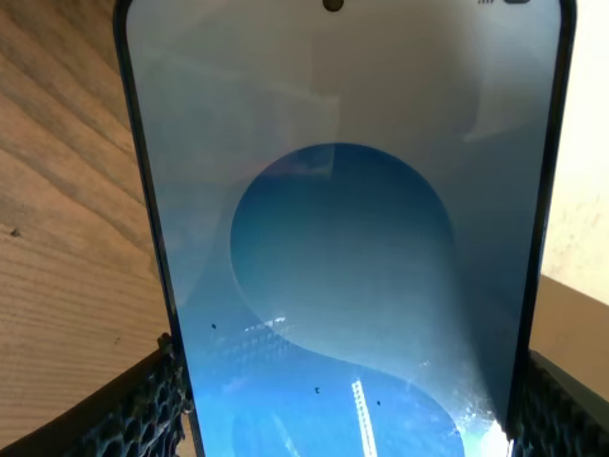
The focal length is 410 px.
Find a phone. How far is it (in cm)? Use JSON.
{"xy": [347, 121], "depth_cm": 6.9}
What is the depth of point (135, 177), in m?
0.18
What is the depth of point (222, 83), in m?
0.07
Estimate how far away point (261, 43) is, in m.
0.07
